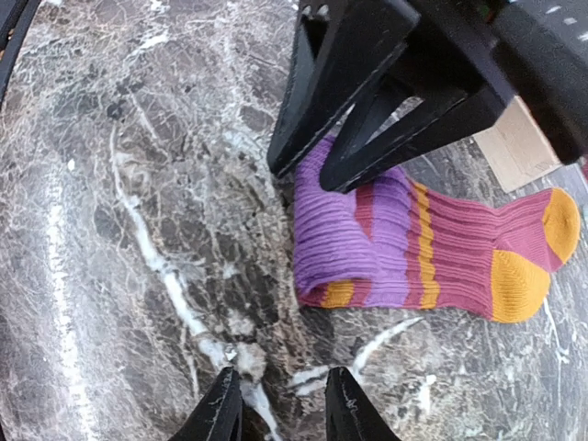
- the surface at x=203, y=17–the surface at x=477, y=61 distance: 169 mm
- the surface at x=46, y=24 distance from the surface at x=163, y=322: 189 mm
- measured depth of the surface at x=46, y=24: 127 mm
